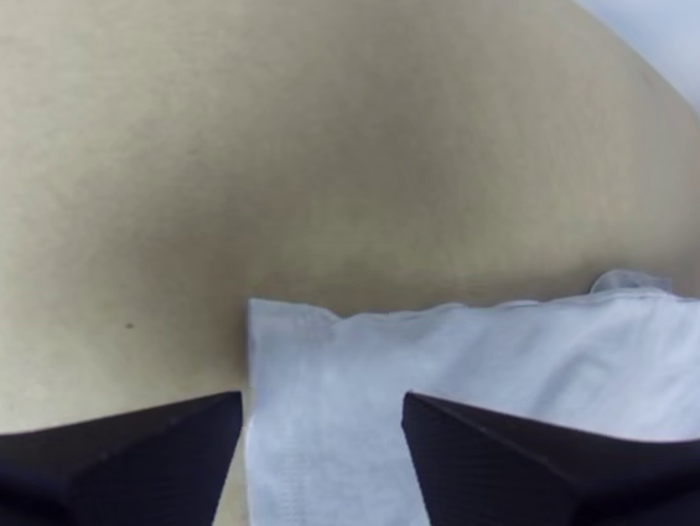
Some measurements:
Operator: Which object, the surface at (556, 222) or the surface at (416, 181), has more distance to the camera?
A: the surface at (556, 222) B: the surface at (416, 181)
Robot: A
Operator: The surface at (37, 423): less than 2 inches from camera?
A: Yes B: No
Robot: B
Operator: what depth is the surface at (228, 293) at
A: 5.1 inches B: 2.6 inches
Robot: A
